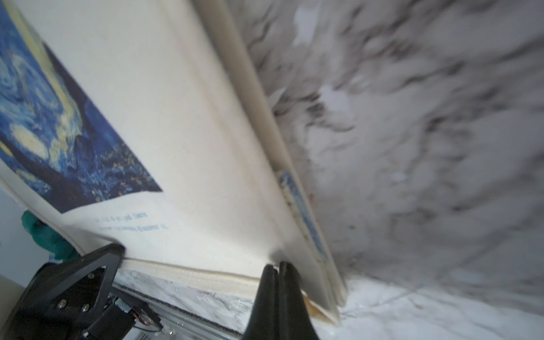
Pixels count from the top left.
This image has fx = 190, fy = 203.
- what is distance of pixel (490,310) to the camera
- ~66 mm
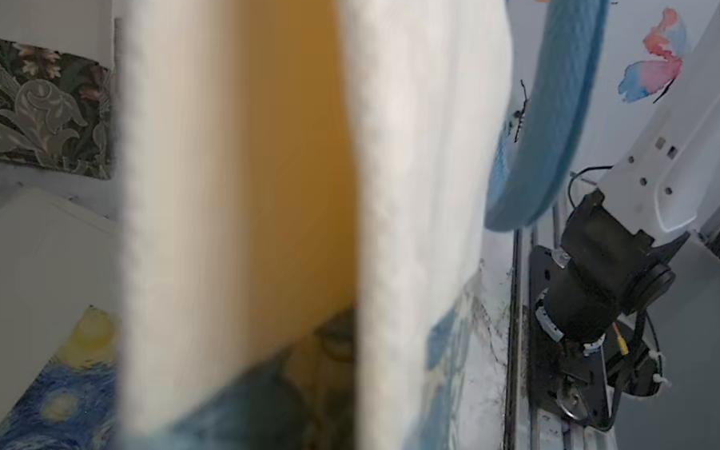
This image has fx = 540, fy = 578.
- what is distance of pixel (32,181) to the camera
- ~463 mm
